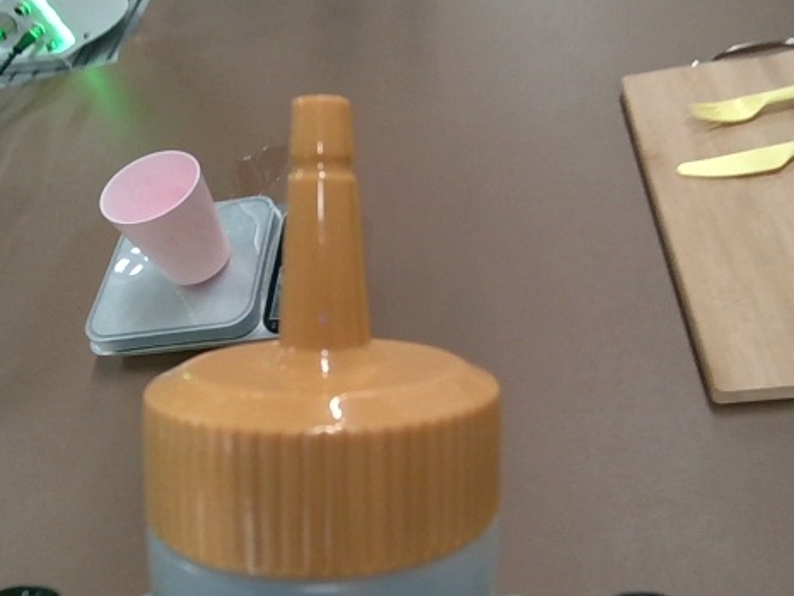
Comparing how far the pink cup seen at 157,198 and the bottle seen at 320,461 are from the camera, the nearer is the bottle.
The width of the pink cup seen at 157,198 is 6.5 centimetres.
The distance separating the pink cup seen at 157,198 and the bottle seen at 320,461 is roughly 47.1 centimetres.
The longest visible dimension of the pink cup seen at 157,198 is 10.1 centimetres.
